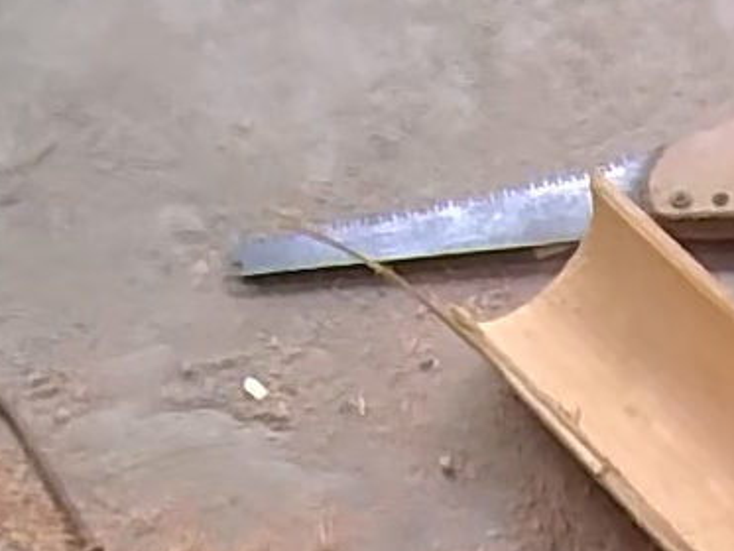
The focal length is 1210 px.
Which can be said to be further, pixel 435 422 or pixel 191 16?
pixel 191 16

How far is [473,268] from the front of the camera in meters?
0.511

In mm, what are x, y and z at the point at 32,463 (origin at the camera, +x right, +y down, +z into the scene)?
(-123, 70, 503)

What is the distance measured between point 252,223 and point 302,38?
0.346ft

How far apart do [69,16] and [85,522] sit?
0.873 feet

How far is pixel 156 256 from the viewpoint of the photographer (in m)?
0.552

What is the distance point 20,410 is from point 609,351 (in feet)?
0.760

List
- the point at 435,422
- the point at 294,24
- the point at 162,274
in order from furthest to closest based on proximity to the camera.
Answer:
the point at 294,24 → the point at 162,274 → the point at 435,422

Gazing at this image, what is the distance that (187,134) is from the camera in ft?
1.899

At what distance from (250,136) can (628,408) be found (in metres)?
0.222

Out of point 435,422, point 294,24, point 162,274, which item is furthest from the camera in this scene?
point 294,24

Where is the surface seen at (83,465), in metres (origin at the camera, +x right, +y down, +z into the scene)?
(-0.104, 0.071, 0.500)

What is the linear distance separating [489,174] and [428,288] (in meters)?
0.070

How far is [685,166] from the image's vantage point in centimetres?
49.9

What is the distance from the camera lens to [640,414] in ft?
1.505

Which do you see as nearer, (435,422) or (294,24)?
(435,422)

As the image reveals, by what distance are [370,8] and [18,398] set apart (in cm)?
24.0

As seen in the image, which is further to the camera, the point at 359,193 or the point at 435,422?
the point at 359,193

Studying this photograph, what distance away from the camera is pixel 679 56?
555mm

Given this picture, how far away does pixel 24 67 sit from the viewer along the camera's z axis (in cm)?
61.4

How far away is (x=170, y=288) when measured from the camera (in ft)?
1.778

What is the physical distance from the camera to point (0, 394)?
523mm

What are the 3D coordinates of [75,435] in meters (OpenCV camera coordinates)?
(-0.109, 0.061, 0.508)
